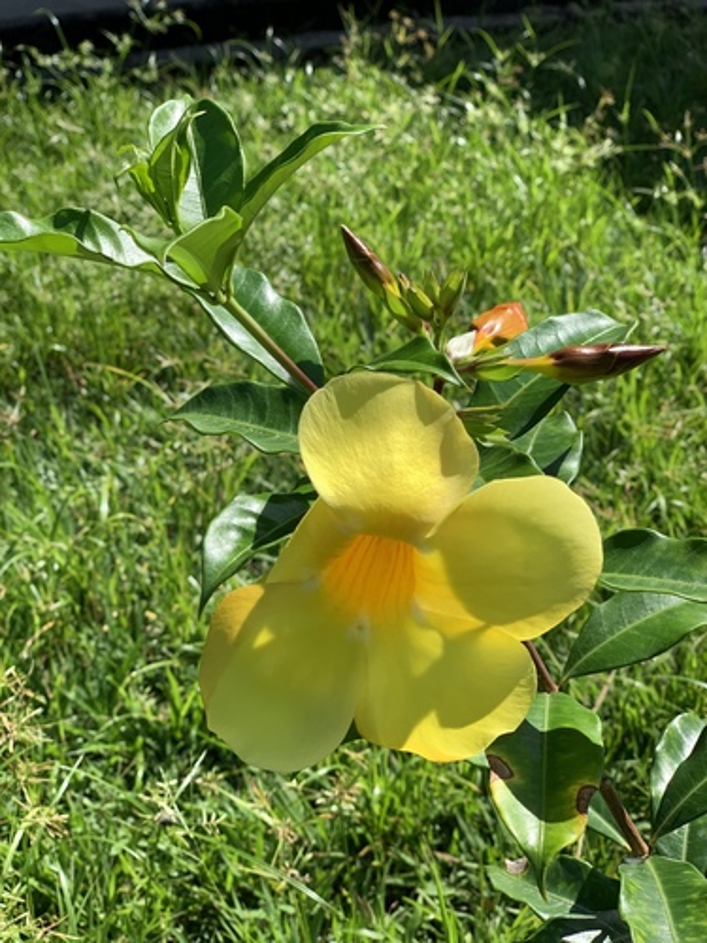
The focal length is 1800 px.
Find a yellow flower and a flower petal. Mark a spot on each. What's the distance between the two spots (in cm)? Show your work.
Yellow flower: at (396, 589), depth ≈ 46.4 cm
Flower petal: at (279, 676), depth ≈ 45.7 cm
Gap across the image ≈ 3.7 cm
Depth gap = 46.4 − 45.7 = 0.7 cm
Distance = √(gap across the image² + depth gap²) = √(3.7² + 0.7²) = 3.8 cm
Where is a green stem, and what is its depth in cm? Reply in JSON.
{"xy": [268, 344], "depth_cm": 51.1}
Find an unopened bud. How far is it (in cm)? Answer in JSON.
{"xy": [589, 361], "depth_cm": 49.2}
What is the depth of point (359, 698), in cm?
46.0
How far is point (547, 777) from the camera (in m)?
0.511
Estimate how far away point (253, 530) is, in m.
0.515
